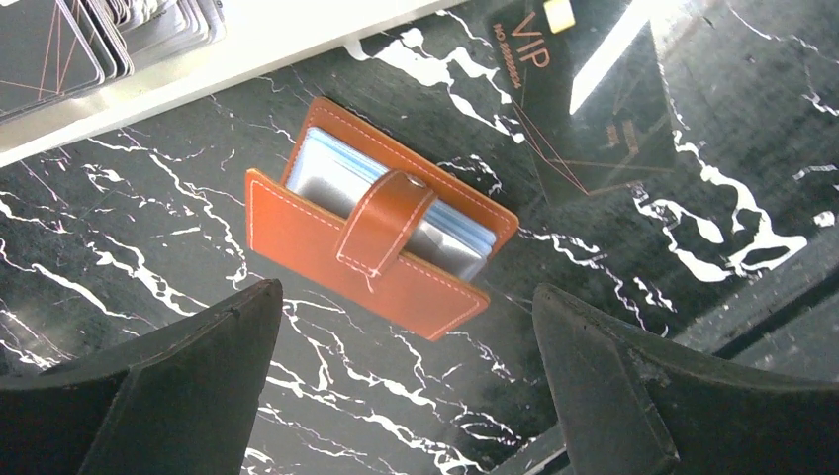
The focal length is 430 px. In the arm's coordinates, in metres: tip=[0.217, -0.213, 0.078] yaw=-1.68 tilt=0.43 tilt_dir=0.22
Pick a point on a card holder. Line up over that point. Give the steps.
Card holder: pixel (344, 252)
Where the gripper would land: (420, 236)
Gap right in the picture ≈ -0.025 m
Gap up in the picture ≈ 0.008 m, ignoring height (the point only appears below the landing spot because of the viewpoint)
Picture right, in the arm's axes = (cos(yaw), sin(yaw)) = (cos(-1.68), sin(-1.68)) = (-0.109, -0.994)
Picture up, in the arm's axes = (-sin(yaw), cos(yaw)) = (0.994, -0.109)
Move = gap right × picture right + gap up × picture up = -0.025 × (-0.109, -0.994) + 0.008 × (0.994, -0.109) = (0.011, 0.024) m
New position = tip + move = (0.217, -0.213) + (0.011, 0.024) = (0.228, -0.189) m
Distance to move = √(0.011² + 0.024²) = 0.026 m
Lined up before moving (within 0.02 m)? 0.026 ≥ 0.02, so no
